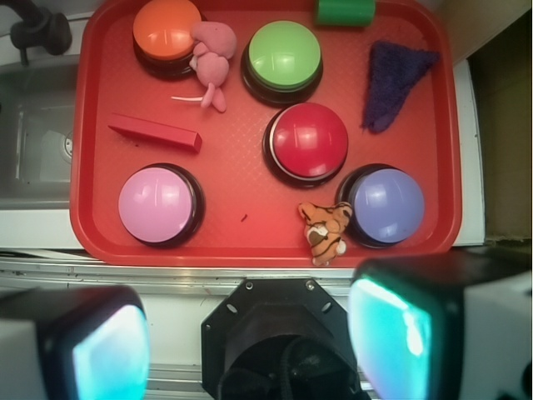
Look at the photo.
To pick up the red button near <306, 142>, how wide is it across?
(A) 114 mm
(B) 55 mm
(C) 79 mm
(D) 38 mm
(C) 79 mm
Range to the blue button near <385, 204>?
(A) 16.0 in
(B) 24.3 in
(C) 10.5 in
(C) 10.5 in
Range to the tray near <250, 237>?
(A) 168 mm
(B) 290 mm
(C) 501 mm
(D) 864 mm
(B) 290 mm
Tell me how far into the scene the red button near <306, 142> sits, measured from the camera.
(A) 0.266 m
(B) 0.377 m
(A) 0.266 m
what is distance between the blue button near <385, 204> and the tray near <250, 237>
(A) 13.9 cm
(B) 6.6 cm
(A) 13.9 cm
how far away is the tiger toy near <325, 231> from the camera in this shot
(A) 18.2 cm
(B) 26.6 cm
(B) 26.6 cm
